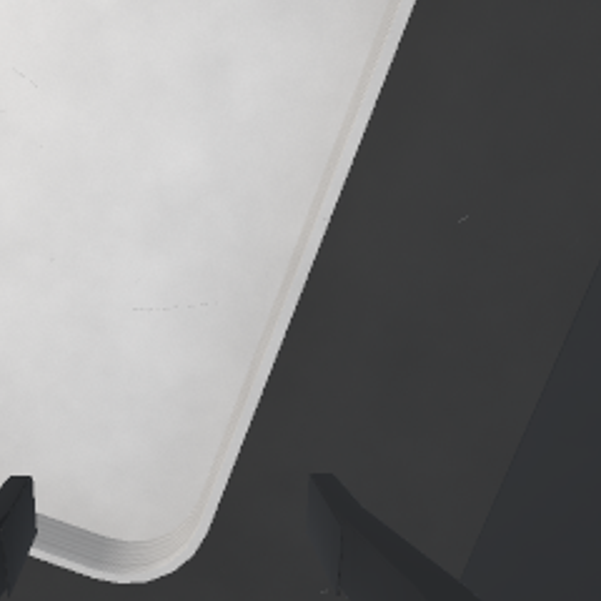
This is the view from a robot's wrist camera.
Between the tray near (61, 56) and point (537, 141), the distance is seven inches.
The z-distance from the camera to point (584, 78) is nine inches.
Of the tray near (61, 56) and point (562, 386), the more remote from the camera is point (562, 386).
